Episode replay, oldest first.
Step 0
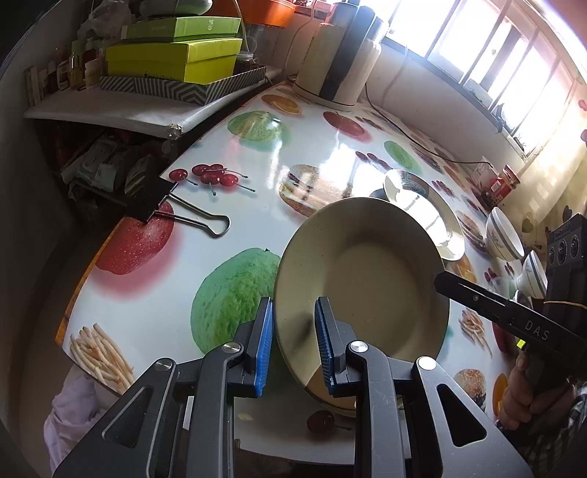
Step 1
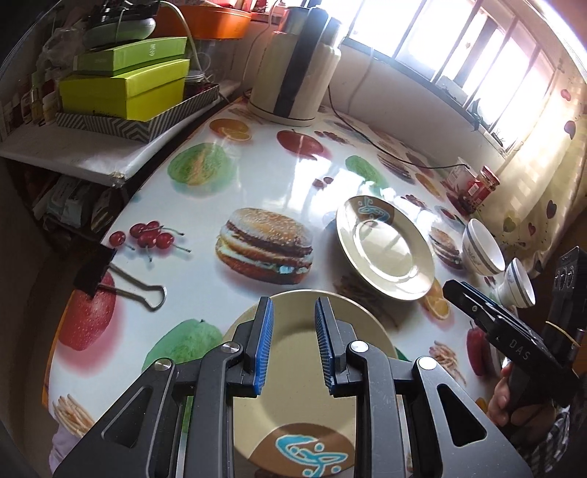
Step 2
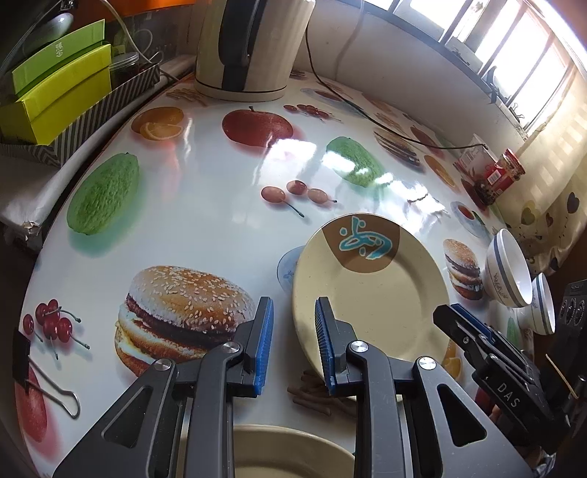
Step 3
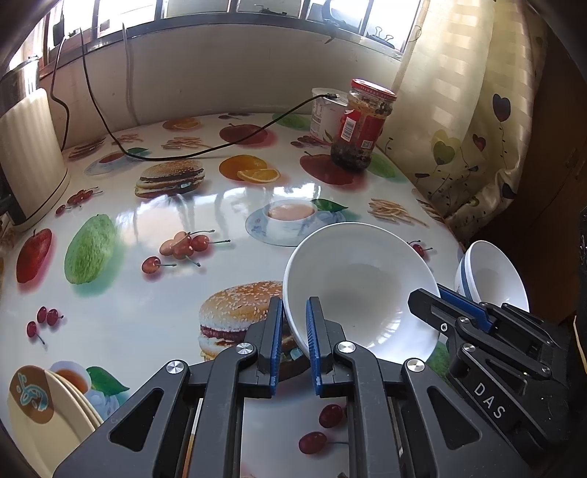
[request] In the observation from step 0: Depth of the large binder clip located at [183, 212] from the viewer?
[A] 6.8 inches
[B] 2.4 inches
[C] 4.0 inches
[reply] [A] 6.8 inches
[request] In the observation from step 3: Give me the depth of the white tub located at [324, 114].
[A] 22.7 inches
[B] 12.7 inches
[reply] [B] 12.7 inches
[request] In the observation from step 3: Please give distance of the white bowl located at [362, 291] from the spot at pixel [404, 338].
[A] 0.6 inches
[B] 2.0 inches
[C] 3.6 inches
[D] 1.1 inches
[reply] [B] 2.0 inches
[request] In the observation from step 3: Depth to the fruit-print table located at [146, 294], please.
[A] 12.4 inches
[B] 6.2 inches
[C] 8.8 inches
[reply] [B] 6.2 inches
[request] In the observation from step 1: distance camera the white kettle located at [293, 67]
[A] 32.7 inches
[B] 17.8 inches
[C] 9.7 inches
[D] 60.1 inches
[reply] [C] 9.7 inches
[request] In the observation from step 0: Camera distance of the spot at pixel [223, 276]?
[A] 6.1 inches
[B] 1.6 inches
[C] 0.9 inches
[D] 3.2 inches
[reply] [A] 6.1 inches
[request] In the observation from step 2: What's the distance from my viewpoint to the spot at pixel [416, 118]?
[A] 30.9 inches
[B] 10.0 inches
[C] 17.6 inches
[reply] [C] 17.6 inches
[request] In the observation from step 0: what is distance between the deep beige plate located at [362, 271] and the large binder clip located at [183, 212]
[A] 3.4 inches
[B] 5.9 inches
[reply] [B] 5.9 inches
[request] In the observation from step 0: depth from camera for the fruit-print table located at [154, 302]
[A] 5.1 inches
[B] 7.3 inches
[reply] [A] 5.1 inches
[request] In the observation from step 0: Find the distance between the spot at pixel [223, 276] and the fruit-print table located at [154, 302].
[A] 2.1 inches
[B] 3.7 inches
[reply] [A] 2.1 inches
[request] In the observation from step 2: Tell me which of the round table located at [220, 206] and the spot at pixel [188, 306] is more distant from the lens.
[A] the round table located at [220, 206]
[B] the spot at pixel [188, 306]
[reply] [A] the round table located at [220, 206]
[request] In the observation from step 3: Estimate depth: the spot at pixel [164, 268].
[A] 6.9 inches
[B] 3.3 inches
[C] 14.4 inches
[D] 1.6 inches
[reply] [A] 6.9 inches
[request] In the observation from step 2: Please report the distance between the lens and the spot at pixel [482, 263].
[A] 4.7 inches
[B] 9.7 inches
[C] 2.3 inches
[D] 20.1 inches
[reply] [B] 9.7 inches
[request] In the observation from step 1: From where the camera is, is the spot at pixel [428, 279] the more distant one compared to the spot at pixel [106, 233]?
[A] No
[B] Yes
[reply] [B] Yes
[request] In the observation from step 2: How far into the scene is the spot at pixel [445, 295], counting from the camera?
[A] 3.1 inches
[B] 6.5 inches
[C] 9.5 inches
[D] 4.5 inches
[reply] [B] 6.5 inches
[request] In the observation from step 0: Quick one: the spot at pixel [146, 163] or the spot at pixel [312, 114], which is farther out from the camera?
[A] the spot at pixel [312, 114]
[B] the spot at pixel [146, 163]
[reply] [B] the spot at pixel [146, 163]
